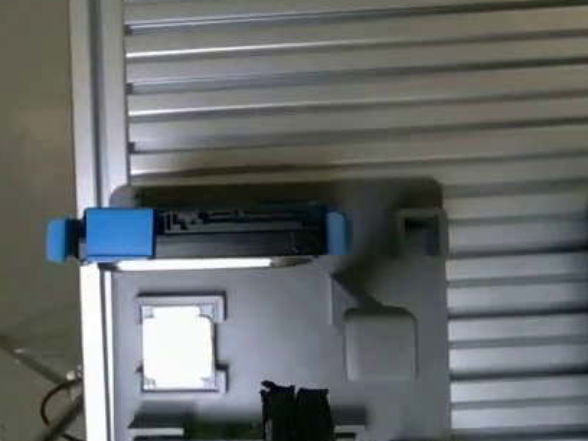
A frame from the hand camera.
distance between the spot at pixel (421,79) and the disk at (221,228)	8.6 in
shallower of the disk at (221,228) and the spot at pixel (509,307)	the disk at (221,228)
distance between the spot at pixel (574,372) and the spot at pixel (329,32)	10.8 in
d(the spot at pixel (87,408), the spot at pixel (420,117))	11.5 in
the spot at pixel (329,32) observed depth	14.8 in
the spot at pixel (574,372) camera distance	15.2 in
